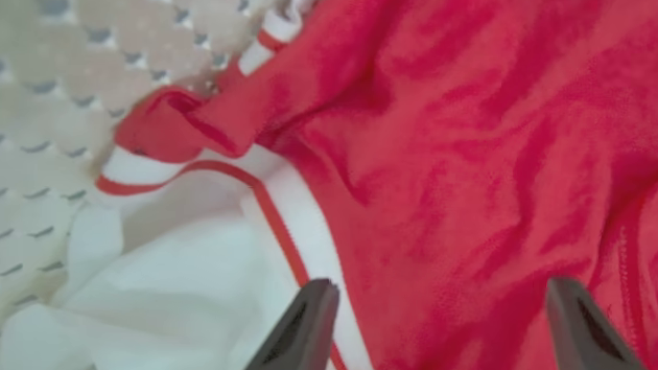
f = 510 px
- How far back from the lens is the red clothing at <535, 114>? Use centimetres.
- 14.6cm
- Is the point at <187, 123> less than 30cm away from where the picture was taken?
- Yes
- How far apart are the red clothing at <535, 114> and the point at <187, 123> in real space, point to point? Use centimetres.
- 9.5cm
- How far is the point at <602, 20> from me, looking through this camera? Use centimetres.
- 13.4cm
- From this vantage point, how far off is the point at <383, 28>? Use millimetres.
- 145mm
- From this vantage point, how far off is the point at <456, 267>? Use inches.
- 6.1in
